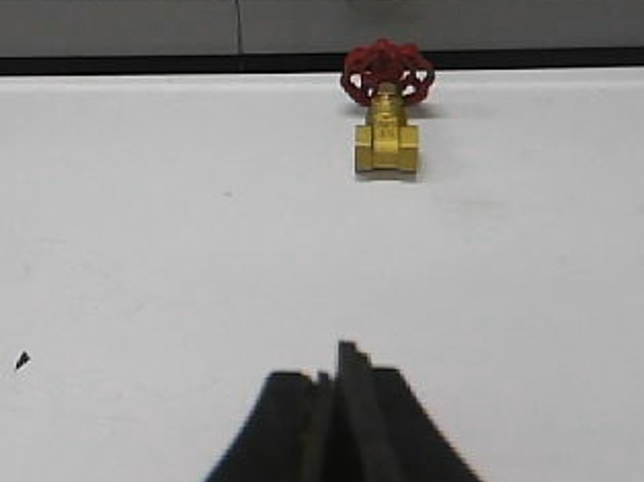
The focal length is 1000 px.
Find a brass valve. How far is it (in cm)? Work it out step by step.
Pixel: (384, 138)
Opposite edges: (355, 128), (417, 128)
Size in the image = 417 - 355 = 62 px
Actual size: about 3.3 cm
Distance = focal length * actual size / size in the image = 1000 * 3.3 / 62 = 53.2 cm
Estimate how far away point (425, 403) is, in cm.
42.5
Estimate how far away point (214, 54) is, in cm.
62.5
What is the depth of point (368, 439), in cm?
10.2
